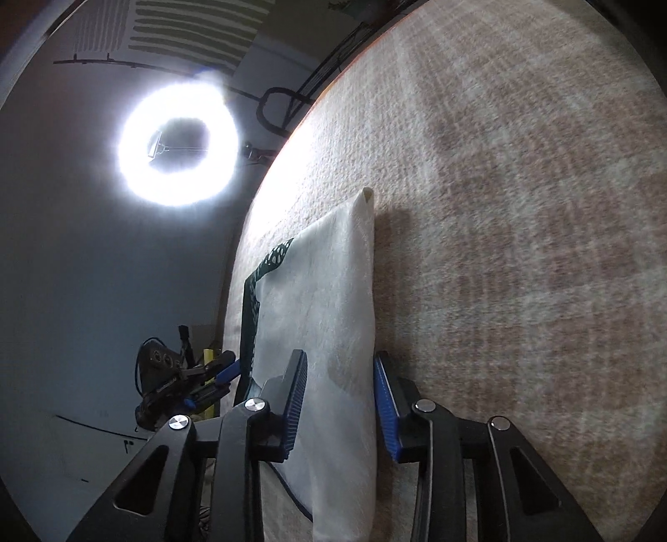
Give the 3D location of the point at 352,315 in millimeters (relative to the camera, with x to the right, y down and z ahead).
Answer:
(8, 13, 125)

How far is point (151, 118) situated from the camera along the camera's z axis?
33.0 cm

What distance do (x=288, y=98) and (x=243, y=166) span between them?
31.64 inches

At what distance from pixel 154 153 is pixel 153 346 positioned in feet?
1.273

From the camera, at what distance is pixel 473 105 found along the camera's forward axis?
94 mm

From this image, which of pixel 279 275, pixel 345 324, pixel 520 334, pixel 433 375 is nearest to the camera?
pixel 520 334

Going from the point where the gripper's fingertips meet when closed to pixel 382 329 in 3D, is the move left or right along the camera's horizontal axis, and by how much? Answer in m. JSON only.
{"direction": "right", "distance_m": 0.022}

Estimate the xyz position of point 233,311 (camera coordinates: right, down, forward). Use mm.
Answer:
(-206, 43, 491)

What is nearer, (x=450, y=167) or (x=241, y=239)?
(x=450, y=167)

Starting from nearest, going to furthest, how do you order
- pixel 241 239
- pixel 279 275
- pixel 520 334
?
pixel 520 334 < pixel 279 275 < pixel 241 239

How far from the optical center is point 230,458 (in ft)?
0.174

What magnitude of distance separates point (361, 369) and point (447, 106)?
0.501 feet

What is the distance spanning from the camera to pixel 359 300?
0.125 metres

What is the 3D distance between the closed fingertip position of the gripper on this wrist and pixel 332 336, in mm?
13

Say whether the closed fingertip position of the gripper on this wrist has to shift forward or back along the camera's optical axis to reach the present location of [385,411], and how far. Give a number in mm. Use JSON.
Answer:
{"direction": "back", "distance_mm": 44}

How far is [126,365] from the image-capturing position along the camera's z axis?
172.8 centimetres

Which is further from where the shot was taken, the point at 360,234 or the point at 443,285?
the point at 360,234

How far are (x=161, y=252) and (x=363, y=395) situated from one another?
2.569 meters

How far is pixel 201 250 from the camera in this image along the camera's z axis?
2.264 meters

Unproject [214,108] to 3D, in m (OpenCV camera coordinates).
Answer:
(-0.246, -0.372, 0.383)

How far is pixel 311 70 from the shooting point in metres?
0.965

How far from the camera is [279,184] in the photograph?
373 millimetres

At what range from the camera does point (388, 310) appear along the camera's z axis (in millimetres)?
125

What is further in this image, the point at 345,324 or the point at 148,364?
the point at 148,364

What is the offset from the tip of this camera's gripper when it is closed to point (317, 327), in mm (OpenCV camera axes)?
(-12, -15, 20)

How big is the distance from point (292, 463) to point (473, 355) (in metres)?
0.146

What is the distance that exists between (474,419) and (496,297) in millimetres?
45
